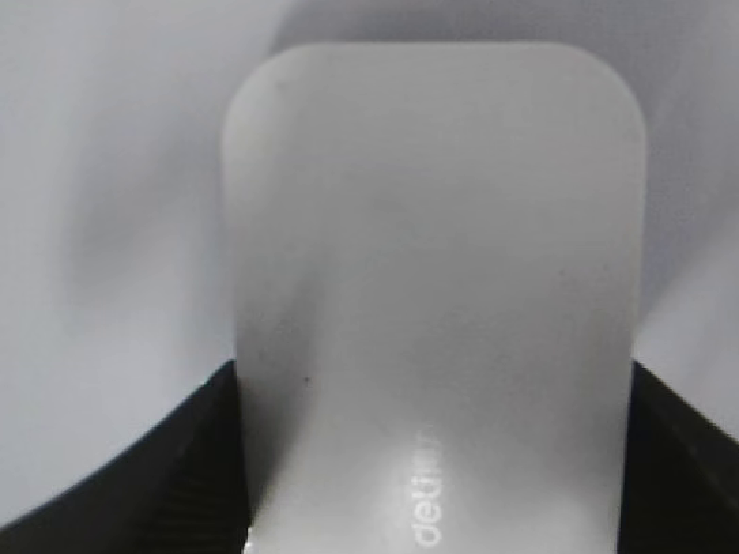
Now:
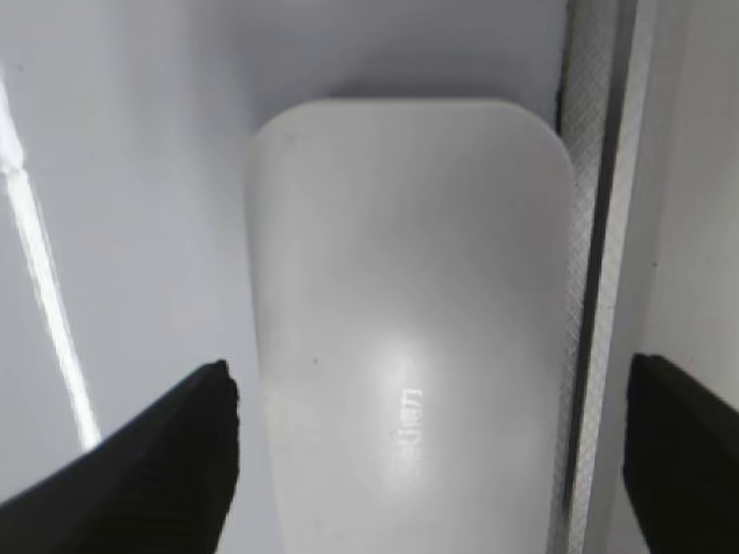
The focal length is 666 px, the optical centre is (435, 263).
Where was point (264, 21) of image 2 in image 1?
out of view
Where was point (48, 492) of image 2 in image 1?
on the gripper
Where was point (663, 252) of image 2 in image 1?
out of view
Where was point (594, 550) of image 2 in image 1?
out of view
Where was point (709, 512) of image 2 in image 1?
on the gripper
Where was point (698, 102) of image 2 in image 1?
out of view
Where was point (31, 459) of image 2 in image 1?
out of view
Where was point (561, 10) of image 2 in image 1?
out of view
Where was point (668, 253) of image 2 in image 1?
out of view
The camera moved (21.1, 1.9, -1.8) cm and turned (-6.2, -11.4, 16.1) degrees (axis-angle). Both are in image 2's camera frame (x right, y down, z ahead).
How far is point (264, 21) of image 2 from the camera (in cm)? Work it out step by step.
In image 1: out of view, so can't triangulate
Estimated depth ≈ 14.3 cm
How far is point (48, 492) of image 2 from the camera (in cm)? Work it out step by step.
In image 1: it moves with the camera, so can't triangulate
Estimated depth ≈ 7.9 cm
